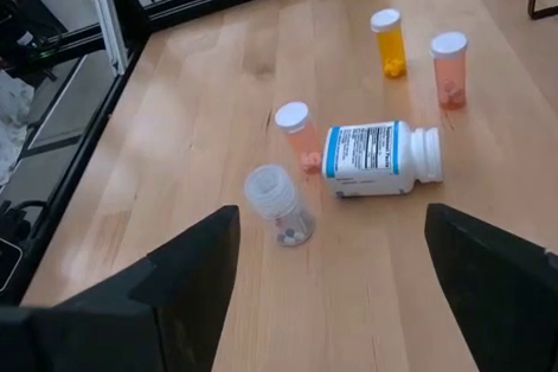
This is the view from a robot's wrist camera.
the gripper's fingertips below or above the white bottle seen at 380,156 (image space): below
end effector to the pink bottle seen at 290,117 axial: 19 cm
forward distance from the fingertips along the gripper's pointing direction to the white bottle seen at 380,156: 16 cm
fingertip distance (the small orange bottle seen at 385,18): 27 cm
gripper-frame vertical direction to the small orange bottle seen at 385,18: up
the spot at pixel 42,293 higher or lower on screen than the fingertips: lower
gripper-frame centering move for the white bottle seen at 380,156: right 4 cm, then down 4 cm
